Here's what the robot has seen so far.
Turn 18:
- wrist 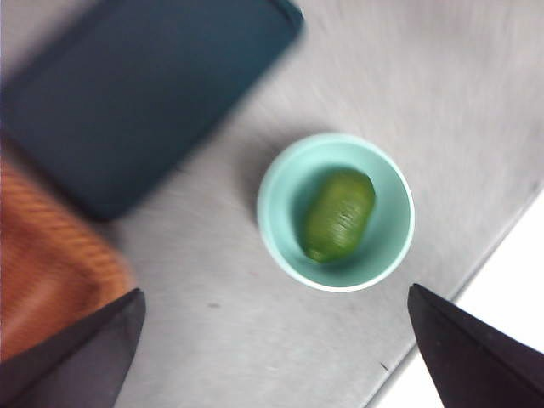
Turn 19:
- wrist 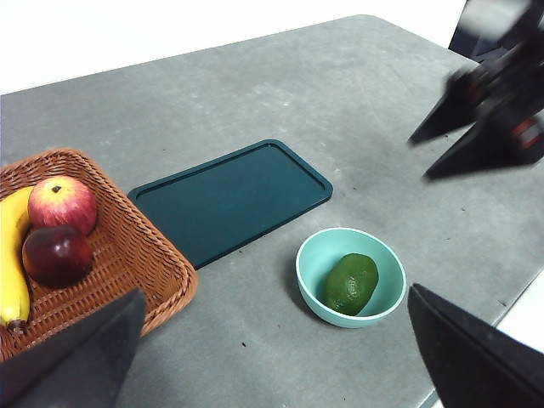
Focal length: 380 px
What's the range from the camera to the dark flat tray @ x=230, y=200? 544 millimeters
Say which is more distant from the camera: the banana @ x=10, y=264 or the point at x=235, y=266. the point at x=235, y=266
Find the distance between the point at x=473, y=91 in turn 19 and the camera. 349 millimeters
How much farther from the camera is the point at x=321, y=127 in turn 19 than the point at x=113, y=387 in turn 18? 595 millimeters
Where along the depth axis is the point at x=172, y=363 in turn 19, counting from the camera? 383 millimeters
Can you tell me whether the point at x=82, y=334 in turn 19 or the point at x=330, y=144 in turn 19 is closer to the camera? the point at x=82, y=334 in turn 19
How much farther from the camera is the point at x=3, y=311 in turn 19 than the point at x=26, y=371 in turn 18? 280 millimeters
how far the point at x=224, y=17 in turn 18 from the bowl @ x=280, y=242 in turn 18 216 millimeters
